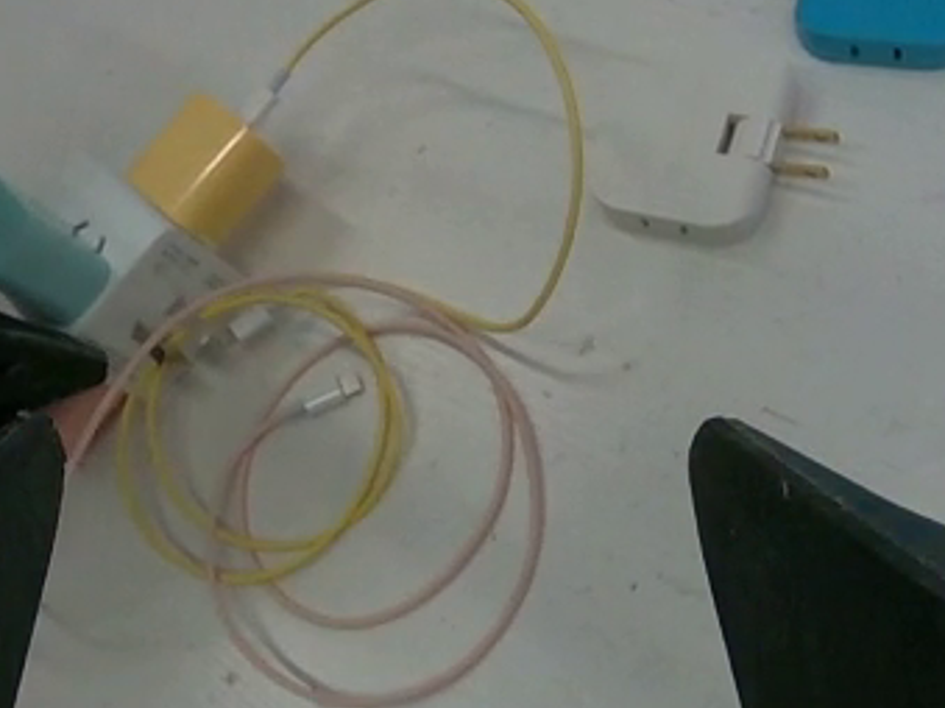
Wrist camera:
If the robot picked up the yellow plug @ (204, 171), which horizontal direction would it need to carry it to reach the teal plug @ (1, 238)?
Left.
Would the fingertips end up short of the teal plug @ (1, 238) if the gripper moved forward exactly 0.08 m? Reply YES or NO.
YES.
